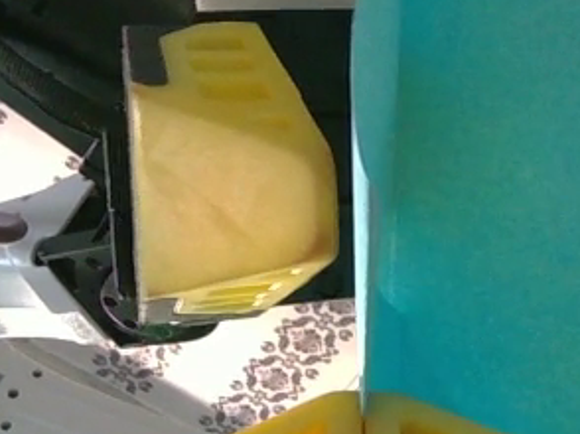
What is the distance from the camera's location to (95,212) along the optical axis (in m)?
0.33

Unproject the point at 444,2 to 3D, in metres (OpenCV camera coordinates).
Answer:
(0.018, -0.024, 0.085)

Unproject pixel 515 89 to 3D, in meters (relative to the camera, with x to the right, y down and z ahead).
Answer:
(0.027, -0.015, 0.090)

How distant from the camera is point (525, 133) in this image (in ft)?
0.30

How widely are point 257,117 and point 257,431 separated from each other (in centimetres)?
4.7

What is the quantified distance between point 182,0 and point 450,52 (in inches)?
6.94

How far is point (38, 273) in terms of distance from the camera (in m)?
0.32

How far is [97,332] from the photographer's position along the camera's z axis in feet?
1.08

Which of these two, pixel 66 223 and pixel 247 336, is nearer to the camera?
pixel 66 223

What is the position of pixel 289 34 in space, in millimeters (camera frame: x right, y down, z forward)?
(0, -42, 175)

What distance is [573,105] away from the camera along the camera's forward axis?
90 millimetres

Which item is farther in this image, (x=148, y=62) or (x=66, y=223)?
(x=66, y=223)

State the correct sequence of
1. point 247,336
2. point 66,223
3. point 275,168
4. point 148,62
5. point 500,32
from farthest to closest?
1. point 247,336
2. point 66,223
3. point 148,62
4. point 275,168
5. point 500,32

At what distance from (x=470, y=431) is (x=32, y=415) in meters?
0.42

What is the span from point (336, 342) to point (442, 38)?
749mm

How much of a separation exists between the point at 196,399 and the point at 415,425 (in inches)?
31.55

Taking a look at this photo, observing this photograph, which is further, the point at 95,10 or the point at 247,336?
the point at 247,336

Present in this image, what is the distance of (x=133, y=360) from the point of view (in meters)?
0.84

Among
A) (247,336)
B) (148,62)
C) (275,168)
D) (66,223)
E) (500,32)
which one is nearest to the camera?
(500,32)

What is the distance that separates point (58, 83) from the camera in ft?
0.81

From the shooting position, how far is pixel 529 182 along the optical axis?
0.10m

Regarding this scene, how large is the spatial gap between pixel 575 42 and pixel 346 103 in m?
0.10

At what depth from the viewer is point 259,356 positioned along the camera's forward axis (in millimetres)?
832
